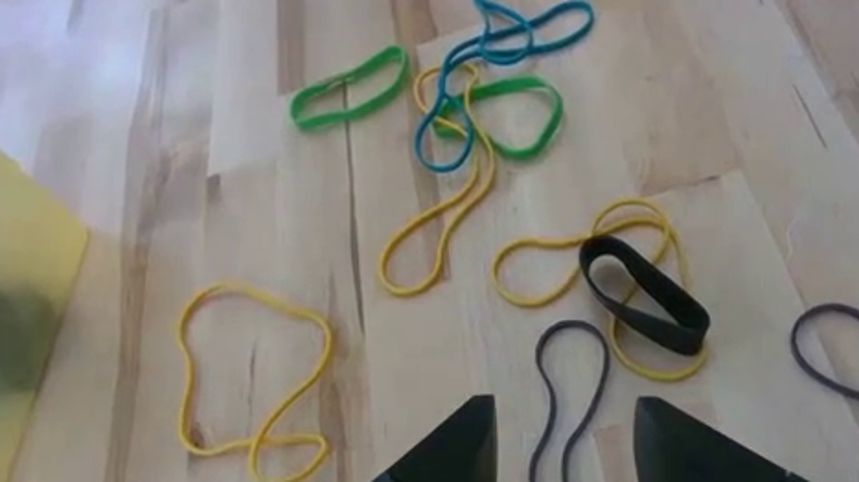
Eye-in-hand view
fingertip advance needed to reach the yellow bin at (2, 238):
7.3 inches.
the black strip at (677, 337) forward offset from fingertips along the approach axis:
3.9 inches.
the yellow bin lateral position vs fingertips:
10.2 inches to the left.
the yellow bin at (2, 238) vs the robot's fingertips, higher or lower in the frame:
Higher.
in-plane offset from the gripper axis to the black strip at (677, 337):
1.9 inches to the right and 0.9 inches down.
